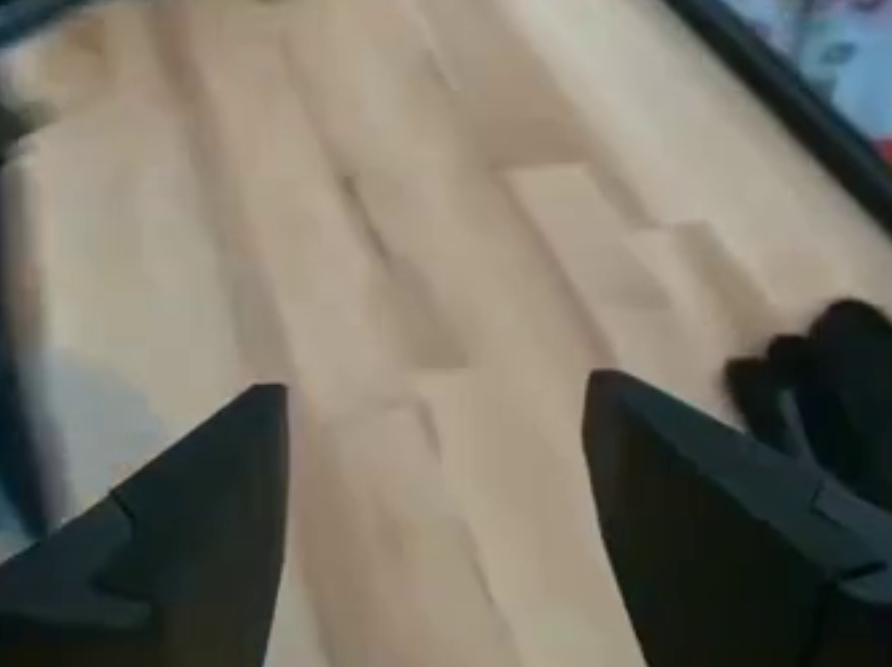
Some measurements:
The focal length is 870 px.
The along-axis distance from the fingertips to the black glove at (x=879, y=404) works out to 19.1 centimetres.
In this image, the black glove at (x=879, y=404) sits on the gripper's right.
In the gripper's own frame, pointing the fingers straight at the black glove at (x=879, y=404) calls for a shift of 18.6 centimetres to the right and 10.4 centimetres down.
